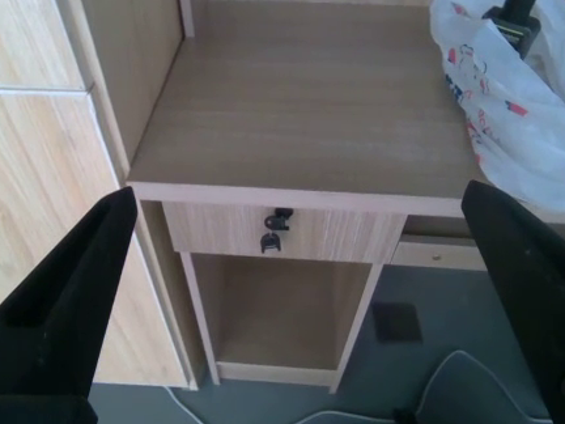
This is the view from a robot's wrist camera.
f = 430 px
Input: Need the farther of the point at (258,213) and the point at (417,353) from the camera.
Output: the point at (417,353)
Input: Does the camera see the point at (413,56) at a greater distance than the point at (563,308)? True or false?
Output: true
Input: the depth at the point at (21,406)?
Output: ~6.3 cm
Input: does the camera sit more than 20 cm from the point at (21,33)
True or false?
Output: true
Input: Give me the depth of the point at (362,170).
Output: ~49.5 cm
